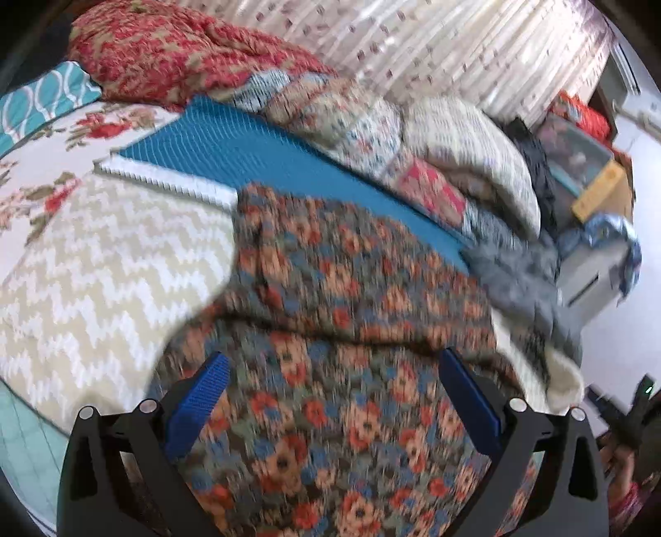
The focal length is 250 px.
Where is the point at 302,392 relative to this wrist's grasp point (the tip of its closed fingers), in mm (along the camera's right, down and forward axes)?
(-23, 53, 60)

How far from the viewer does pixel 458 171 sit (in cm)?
68.3

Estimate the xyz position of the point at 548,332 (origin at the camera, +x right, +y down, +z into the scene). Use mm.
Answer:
(486, 113, 410)

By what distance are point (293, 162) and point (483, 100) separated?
4.034ft

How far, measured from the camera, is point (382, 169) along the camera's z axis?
0.571 metres

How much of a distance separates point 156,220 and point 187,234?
4.4 cm

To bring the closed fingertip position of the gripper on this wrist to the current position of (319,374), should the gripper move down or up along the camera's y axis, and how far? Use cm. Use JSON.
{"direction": "down", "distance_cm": 4.5}

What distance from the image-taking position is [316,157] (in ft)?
1.750

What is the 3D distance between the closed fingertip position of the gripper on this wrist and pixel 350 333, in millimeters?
113

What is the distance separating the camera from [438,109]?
0.782 meters

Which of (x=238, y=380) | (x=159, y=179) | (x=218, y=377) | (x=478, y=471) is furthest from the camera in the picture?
(x=159, y=179)

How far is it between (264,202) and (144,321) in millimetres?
194

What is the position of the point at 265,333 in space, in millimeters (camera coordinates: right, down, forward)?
(-56, 43, 206)

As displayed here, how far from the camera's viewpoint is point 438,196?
2.100 feet

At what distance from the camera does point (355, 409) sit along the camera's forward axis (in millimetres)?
204

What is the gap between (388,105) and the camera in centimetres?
87.6

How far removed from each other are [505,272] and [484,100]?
110.4cm

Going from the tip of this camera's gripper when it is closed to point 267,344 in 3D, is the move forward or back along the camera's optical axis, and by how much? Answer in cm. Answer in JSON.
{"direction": "forward", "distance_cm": 7.0}

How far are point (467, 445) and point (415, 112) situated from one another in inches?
41.61

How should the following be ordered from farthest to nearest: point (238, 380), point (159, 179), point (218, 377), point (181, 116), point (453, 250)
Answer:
point (453, 250)
point (181, 116)
point (159, 179)
point (238, 380)
point (218, 377)

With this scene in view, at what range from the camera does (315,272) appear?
25.9cm

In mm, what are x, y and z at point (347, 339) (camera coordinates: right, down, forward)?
(15, 55, 243)

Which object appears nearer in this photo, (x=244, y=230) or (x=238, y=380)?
(x=238, y=380)

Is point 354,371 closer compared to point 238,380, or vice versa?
point 238,380

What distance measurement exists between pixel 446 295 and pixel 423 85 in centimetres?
115.6

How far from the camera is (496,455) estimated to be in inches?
1.91

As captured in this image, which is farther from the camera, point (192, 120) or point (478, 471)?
point (192, 120)
